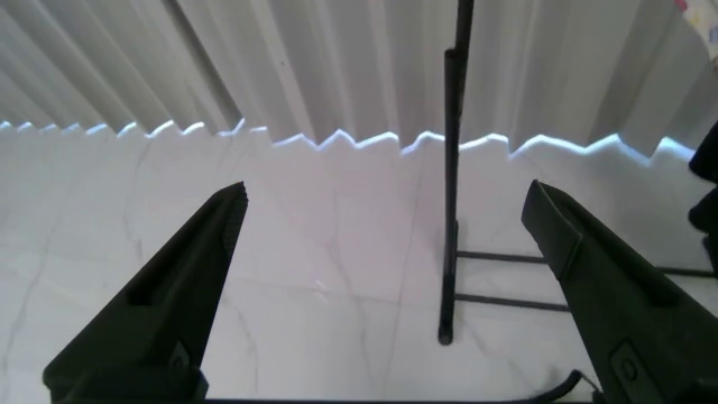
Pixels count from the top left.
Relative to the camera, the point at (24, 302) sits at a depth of one hundred twenty-nine centimetres.
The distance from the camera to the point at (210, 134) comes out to one hundred seventy-one centimetres.
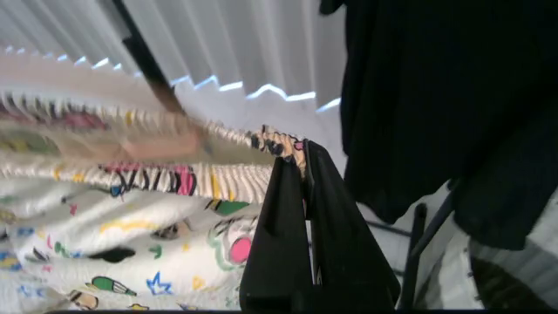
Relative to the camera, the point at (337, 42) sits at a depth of one hundred thirteen centimetres.
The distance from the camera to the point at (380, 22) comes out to thirty-nine centimetres.
